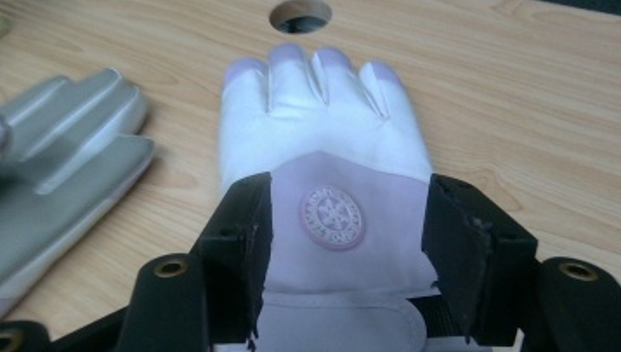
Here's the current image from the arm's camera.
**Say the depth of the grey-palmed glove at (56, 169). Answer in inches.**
7.9 in

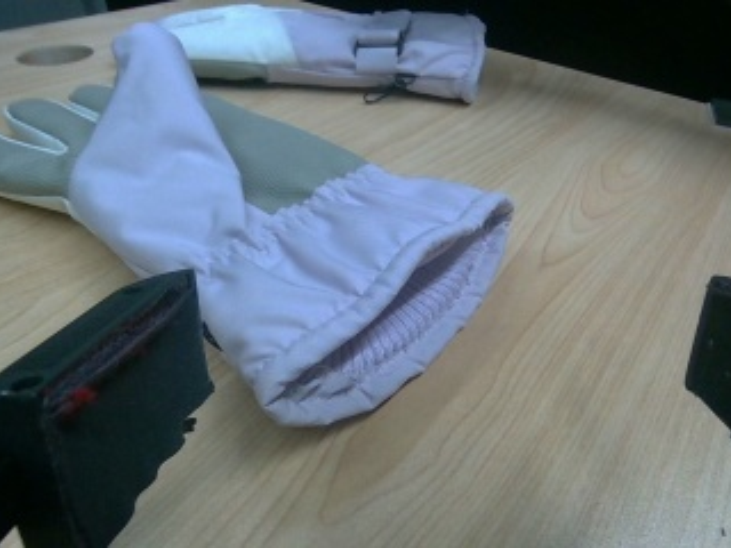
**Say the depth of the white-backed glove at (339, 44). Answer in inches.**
12.3 in

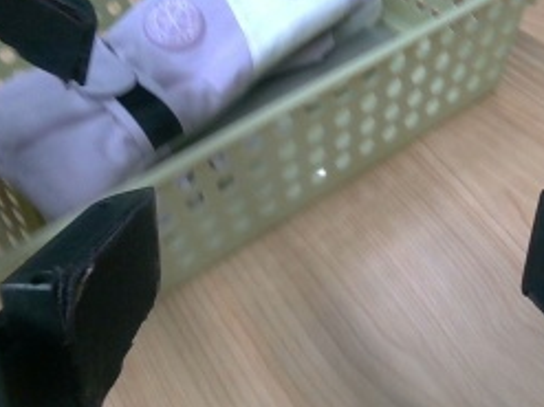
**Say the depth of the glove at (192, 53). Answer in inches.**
9.4 in

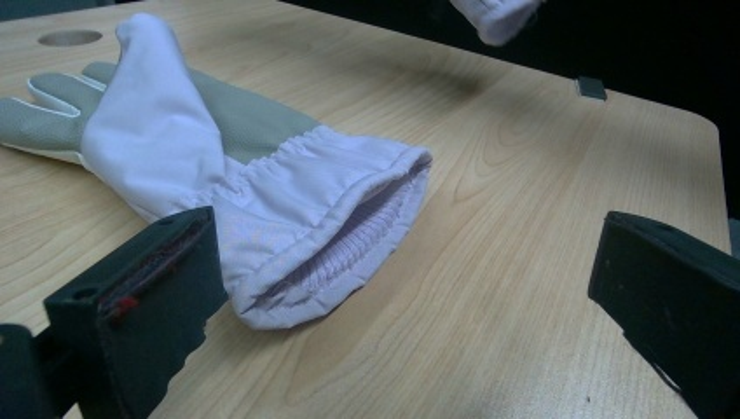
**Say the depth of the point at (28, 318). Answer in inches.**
5.2 in

